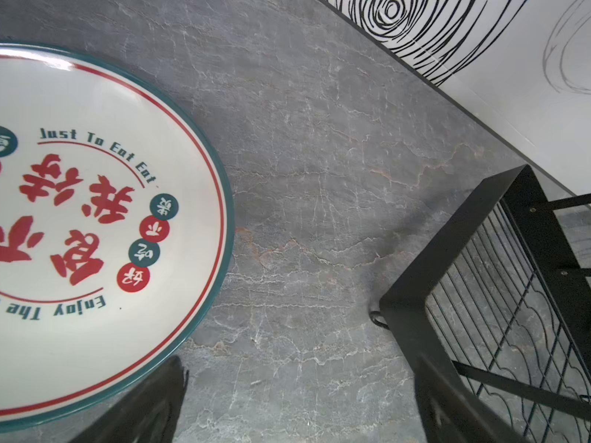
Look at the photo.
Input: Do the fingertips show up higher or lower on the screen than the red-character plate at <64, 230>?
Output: In the 2D image, the fingertips appear lower than the red-character plate at <64, 230>.
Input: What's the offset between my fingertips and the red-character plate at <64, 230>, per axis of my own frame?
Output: I'd say 0.15 m to the left, 0.01 m up and 0.08 m forward.
